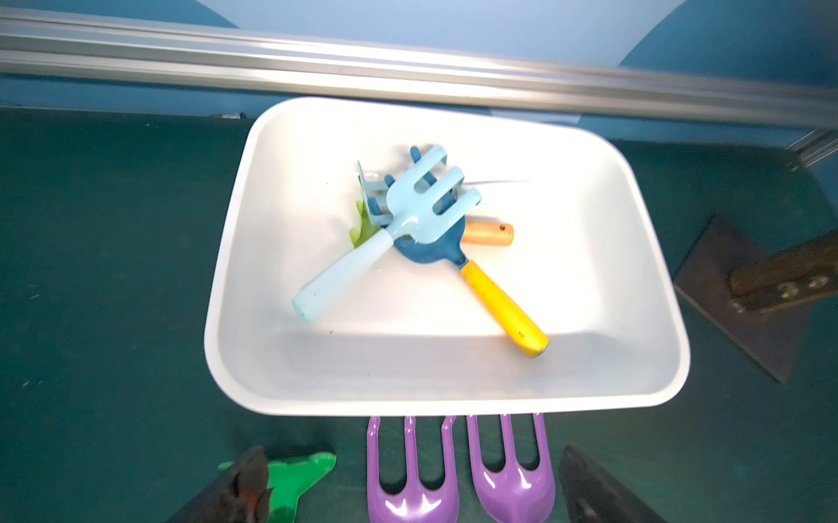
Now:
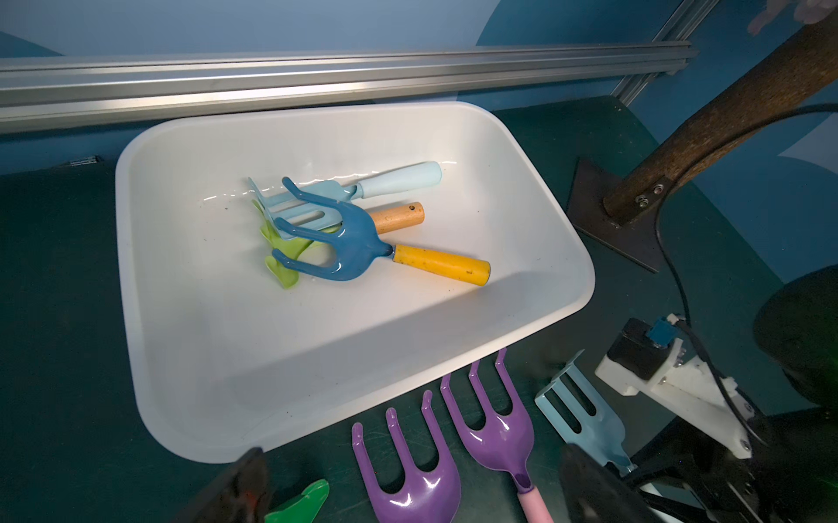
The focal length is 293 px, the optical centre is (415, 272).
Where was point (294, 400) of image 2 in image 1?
[332, 371]
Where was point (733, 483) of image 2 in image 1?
moved
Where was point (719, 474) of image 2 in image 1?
moved
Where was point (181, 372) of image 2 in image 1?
[251, 314]
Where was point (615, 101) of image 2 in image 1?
[791, 157]
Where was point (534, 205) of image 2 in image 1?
[632, 261]
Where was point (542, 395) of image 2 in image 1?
hidden
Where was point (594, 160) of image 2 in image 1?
[734, 225]
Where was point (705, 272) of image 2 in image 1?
out of view
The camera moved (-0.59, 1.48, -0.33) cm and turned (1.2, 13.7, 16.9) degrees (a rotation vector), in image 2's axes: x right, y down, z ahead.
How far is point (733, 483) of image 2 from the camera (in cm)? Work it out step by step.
Match in image 1: it moved, so can't triangulate
Depth ≈ 18.1 cm
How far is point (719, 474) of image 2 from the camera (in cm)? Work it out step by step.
Match in image 1: it moved, so can't triangulate
Depth ≈ 18.7 cm
